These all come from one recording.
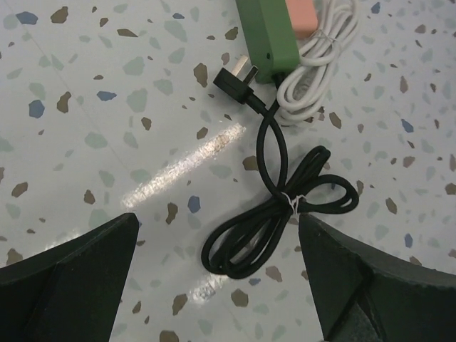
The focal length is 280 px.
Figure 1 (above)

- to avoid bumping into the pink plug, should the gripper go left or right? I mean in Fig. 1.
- left
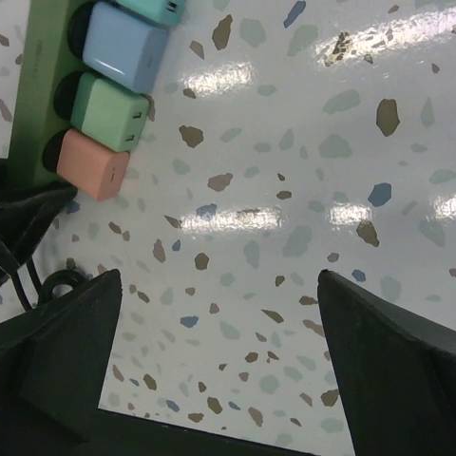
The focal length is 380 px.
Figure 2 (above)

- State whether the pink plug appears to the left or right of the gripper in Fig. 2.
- left
